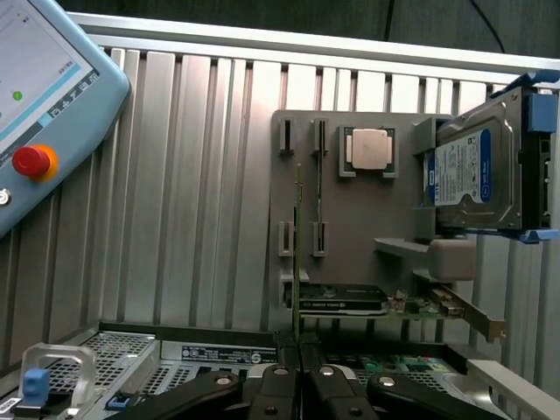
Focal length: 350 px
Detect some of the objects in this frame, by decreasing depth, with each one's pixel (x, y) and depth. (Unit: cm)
1. gray plastic holder: [343, 172]; 36.9 cm
2. gray plastic holder: [285, 229]; 36.8 cm
3. gray plastic holder: [287, 125]; 36.5 cm
4. gray plastic holder: [424, 133]; 36.2 cm
5. gray plastic holder: [424, 218]; 36.0 cm
6. gray plastic holder: [321, 128]; 35.8 cm
7. gray plastic holder: [317, 252]; 35.7 cm
8. gray plastic holder: [286, 277]; 34.7 cm
9. black solid state drive: [348, 299]; 30.7 cm
10. gray plastic holder: [444, 260]; 24.4 cm
11. gray plastic holder: [83, 392]; 23.4 cm

